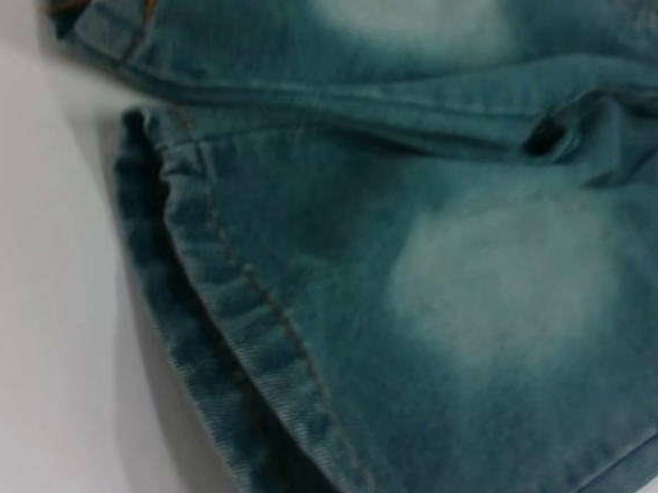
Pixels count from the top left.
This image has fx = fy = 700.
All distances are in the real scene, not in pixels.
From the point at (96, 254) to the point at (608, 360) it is 9 in.
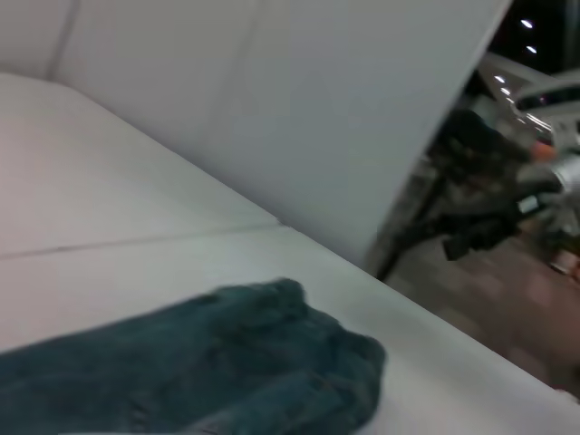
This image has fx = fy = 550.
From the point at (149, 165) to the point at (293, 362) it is 20 in.
